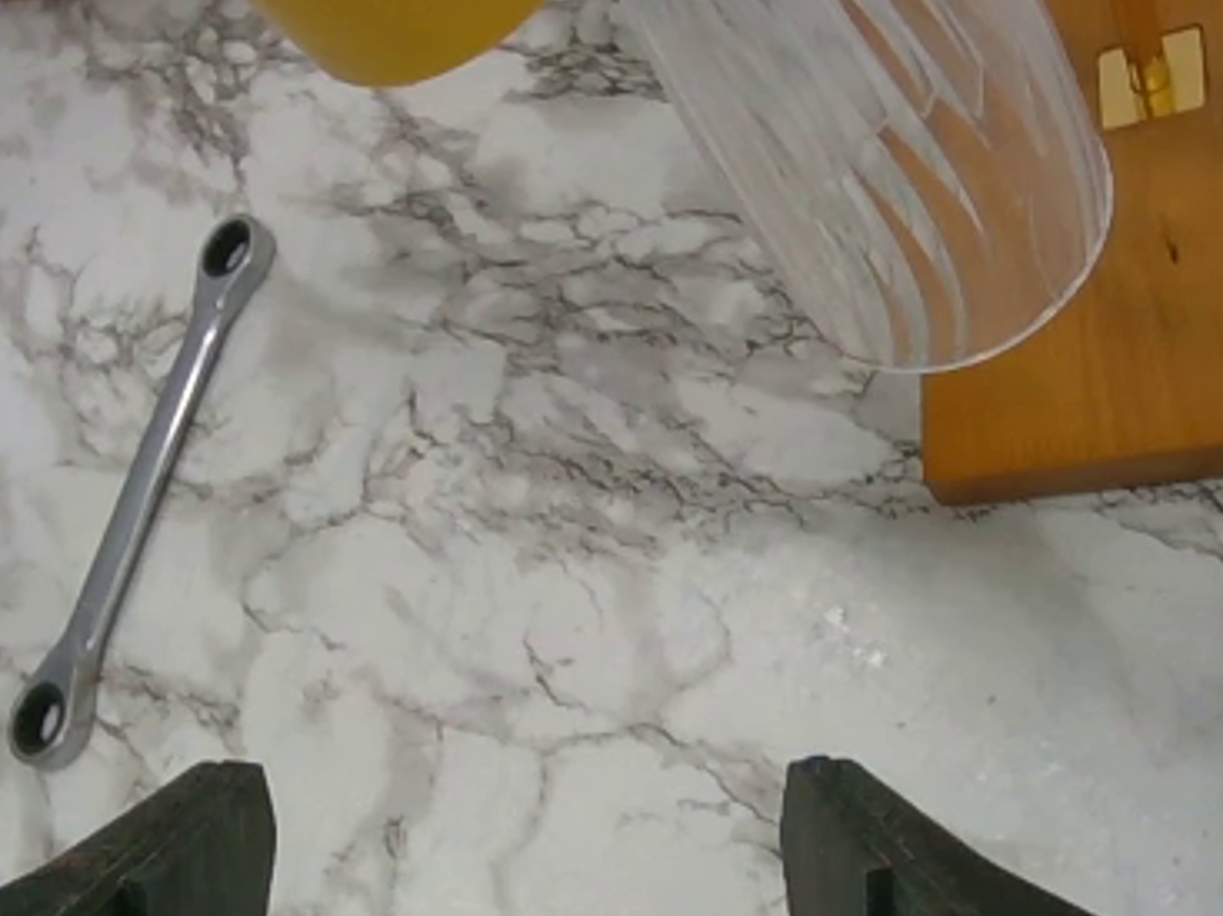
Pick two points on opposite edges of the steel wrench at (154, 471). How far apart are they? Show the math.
Physical size ≈ 22.9 cm
Edges: (33, 765), (257, 223)
Size in pixels = √((257 − 33)² + (765 − 223)²) = 586 px
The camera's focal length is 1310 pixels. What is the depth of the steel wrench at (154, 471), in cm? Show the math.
Depth = focal length × physical size ÷ size in pixels = 1310 × 22.9 ÷ 586 = 51.2 cm
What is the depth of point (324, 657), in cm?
44.9
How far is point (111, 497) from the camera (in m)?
0.53
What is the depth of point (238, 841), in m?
0.14
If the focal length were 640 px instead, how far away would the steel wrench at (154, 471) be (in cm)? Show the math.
Depth = focal length × physical size ÷ size in pixels = 640 × 22.9 ÷ 586 = 25.0 cm
